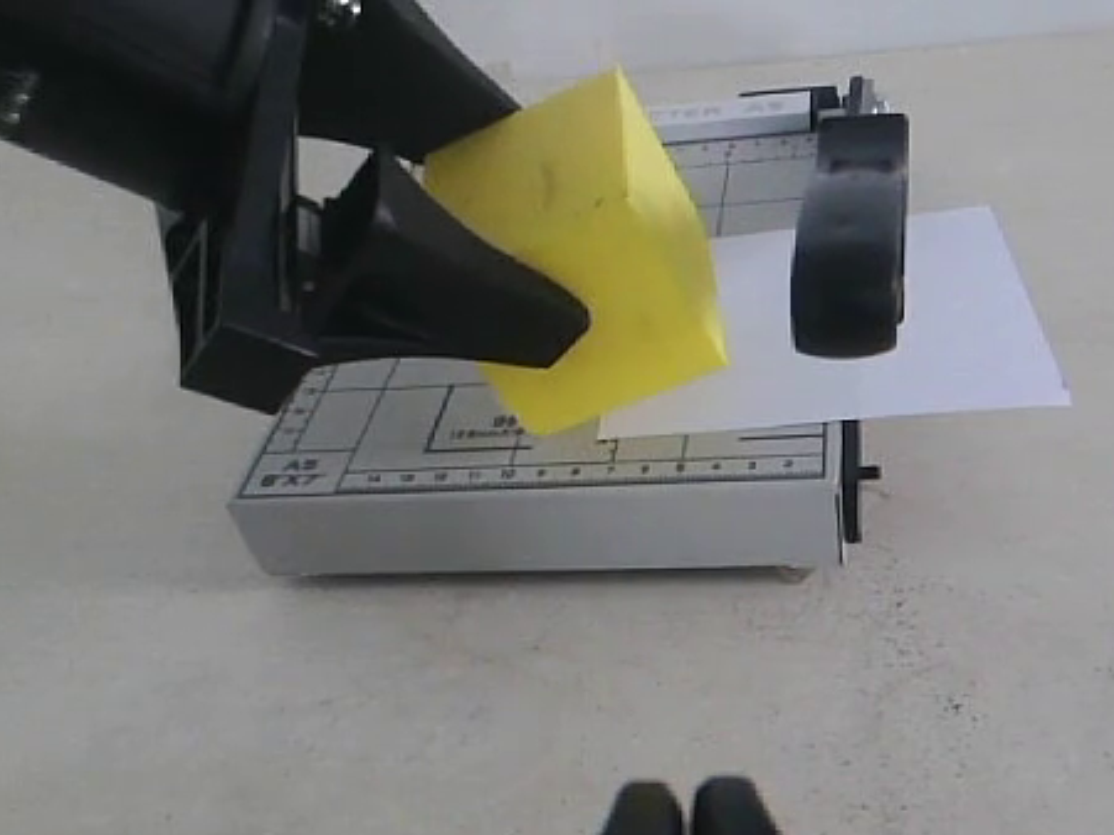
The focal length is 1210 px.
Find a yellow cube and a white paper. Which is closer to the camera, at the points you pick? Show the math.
Yellow cube: at (574, 186), depth ≈ 30.8 cm
White paper: at (974, 352), depth ≈ 35.2 cm
Comparison: 30.8 < 35.2
Closer to the camera: yellow cube
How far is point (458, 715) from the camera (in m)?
0.334
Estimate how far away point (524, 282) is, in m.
0.297
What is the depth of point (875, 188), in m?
0.221
